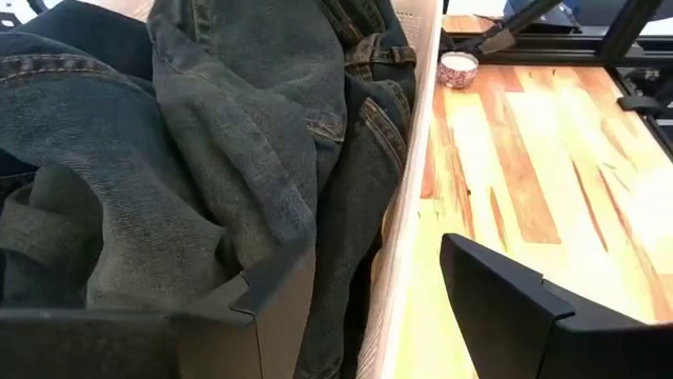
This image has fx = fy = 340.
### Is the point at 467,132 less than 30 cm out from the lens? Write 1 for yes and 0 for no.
0

